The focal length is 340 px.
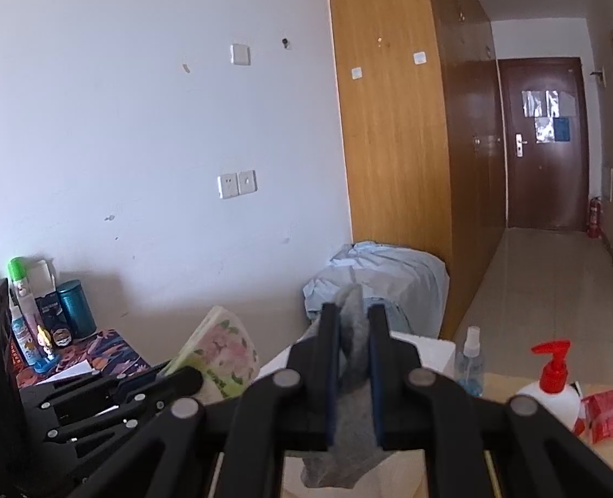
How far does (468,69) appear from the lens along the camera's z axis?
1743 mm

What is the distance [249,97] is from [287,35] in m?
0.410

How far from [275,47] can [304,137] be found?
1.475 ft

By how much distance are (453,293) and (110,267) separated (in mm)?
1592

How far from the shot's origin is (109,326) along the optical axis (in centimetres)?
89.9

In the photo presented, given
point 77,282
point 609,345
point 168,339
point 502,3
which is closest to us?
point 77,282

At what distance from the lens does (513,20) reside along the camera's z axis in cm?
258.1

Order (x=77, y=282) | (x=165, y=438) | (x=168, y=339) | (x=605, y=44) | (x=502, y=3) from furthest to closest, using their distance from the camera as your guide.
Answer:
(x=502, y=3) > (x=605, y=44) > (x=168, y=339) > (x=77, y=282) > (x=165, y=438)

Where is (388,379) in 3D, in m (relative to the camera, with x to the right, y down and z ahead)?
(0.021, 0.035, 0.083)

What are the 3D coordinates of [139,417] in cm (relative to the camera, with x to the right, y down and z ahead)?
(-9.4, 9.2, 15.0)

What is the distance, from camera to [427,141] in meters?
1.457

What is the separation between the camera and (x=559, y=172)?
2869 millimetres

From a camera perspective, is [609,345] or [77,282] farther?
[609,345]

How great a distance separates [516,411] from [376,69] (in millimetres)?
1737

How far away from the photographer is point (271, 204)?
140.1cm

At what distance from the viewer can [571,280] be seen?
1.979m

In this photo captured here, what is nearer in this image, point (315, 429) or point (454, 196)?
point (315, 429)

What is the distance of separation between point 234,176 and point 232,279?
393 mm

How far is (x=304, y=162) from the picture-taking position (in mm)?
1523

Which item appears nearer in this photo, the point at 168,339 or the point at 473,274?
the point at 168,339

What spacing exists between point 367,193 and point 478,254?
3.309ft

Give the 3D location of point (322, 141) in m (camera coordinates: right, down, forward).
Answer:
(0.075, -0.538, 1.617)

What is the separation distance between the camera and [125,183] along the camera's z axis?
2.991ft
